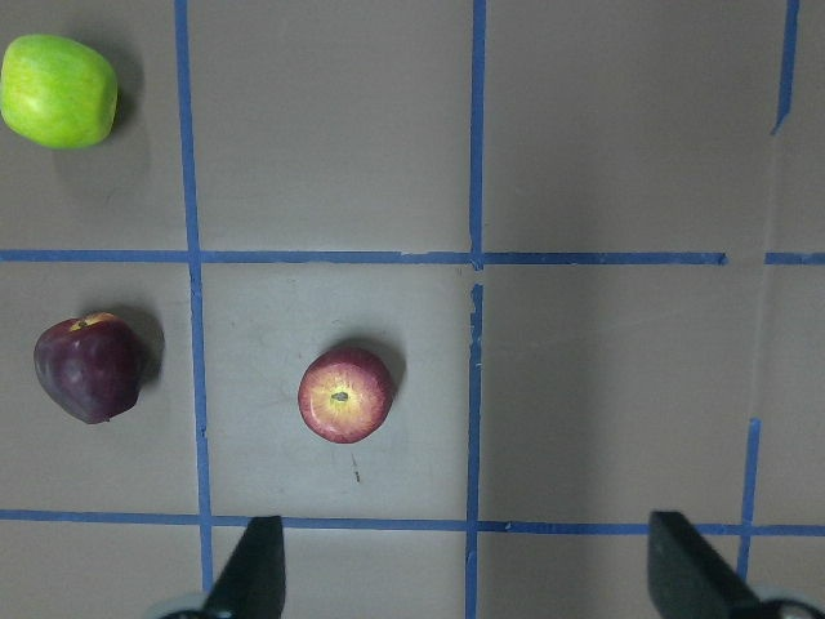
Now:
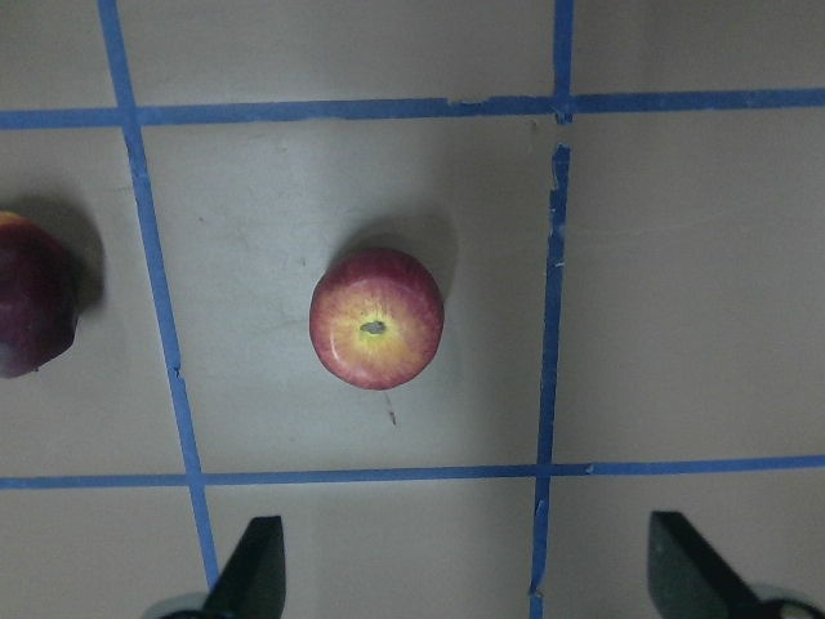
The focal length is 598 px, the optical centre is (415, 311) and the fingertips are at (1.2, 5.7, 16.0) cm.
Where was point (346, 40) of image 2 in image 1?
[337, 215]
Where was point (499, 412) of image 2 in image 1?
[437, 475]
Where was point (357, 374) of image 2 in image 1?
[327, 428]
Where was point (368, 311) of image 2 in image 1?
[337, 384]
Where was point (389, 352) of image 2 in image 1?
[349, 413]
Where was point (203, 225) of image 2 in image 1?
[234, 328]
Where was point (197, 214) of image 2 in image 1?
[231, 321]
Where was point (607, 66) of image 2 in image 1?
[505, 235]
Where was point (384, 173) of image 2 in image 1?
[358, 298]
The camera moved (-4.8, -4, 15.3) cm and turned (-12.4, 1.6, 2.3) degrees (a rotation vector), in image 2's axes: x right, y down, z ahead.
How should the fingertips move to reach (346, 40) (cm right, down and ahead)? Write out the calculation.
Match in image 1: (337, 215)
Lens distortion: small
Without the rotation = (337, 215) rotated by (12.4, -1.6, -2.3) degrees = (308, 78)
Parallax in x = 308 - 346 = -38 px
Pixels from centre = 308 - 415 = -107 px
Depth = (focal length · move right - pixels from centre · move ahead) / parallax = (598 · (-4.8) - (-107) · 15.3) / (-38) = (-2870.4 - (-1637.1)) / (-38) = -1233.3 / (-38) = 32.5 cm
Right of the camera = (x - centre x) · depth / focal length = (346 - 415) · 32.5 / 598 = -3.8 cm
Down from the camera = (y - centre y) · depth / focal length = (40 - 311) · 32.5 / 598 = -14.7 cm
Offset = (right, down, depth) - fingertips = (-3.8, -14.7, 32.5) - (1.2, 5.7, 16.0) = (-5.0, -20.4, 16.5) cm
Between the fingers? no
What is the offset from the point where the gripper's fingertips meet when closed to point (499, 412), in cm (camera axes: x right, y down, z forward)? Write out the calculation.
Match in image 1: (437, 475)
Lens distortion: small
Without the rotation = (437, 475) rotated by (12.4, -1.6, -2.3) degrees = (424, 341)
Parallax in x = 424 - 499 = -75 px
Pixels from centre = 424 - 415 = 9 px
Depth = (focal length · move right - pixels from centre · move ahead) / parallax = (598 · (-4.8) - 9 · 15.3) / (-75) = (-2870.4 - 137.7) / (-75) = -3008.1 / (-75) = 40.1 cm
Right of the camera = (x - centre x) · depth / focal length = (499 - 415) · 40.1 / 598 = 5.6 cm
Down from the camera = (y - centre y) · depth / focal length = (412 - 311) · 40.1 / 598 = 6.8 cm
Offset = (right, down, depth) - fingertips = (5.6, 6.8, 40.1) - (1.2, 5.7, 16.0) = (4.4, 1.1, 24.1) cm
Between the fingers? no
